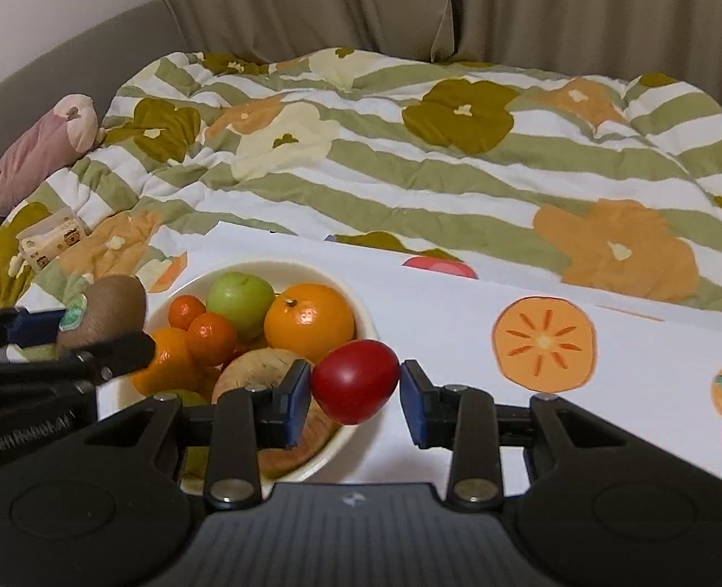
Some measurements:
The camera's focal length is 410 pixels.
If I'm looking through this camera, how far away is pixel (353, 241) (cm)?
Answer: about 67.7 centimetres
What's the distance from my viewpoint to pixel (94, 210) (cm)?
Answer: about 81.2 centimetres
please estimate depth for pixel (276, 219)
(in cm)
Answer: about 73.7 centimetres
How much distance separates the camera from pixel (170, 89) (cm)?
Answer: about 106.8 centimetres
